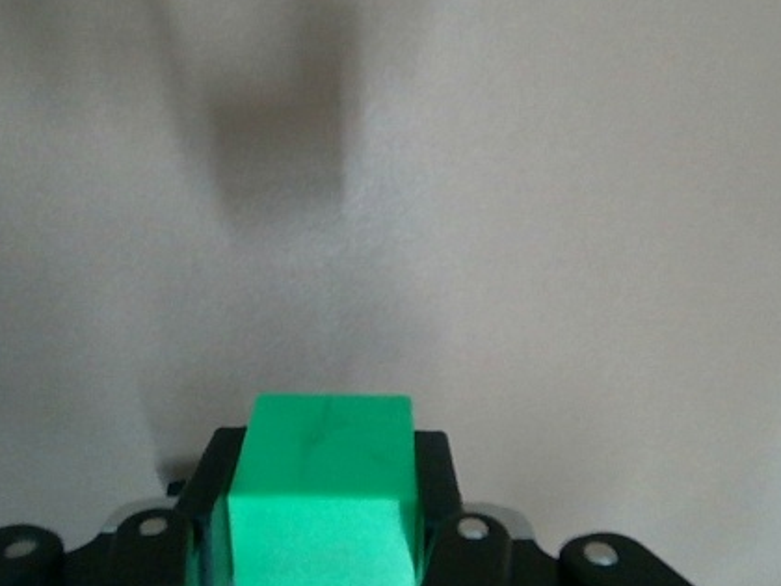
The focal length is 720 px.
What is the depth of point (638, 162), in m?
0.228
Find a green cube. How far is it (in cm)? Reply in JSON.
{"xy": [322, 492], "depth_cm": 12.5}
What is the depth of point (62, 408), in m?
0.252
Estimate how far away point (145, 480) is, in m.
0.276
